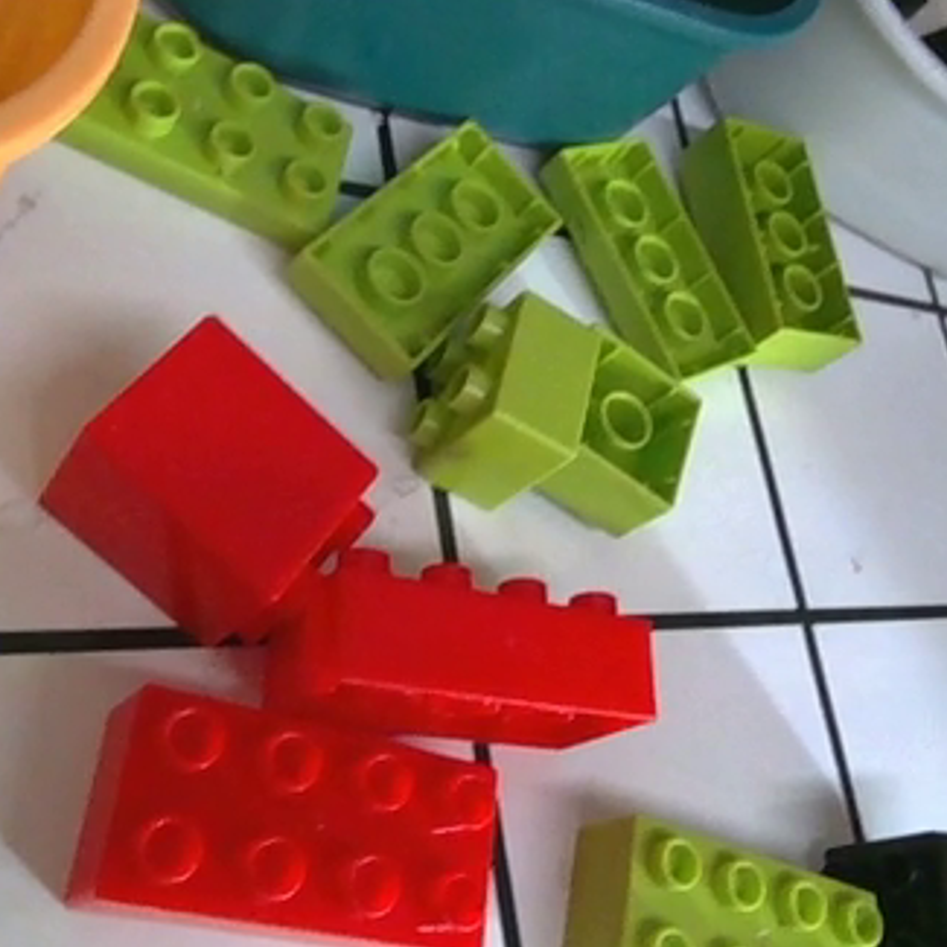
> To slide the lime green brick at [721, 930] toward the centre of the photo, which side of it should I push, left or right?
Right
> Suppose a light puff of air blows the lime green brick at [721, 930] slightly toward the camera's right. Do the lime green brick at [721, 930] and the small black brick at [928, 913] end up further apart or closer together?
Closer together
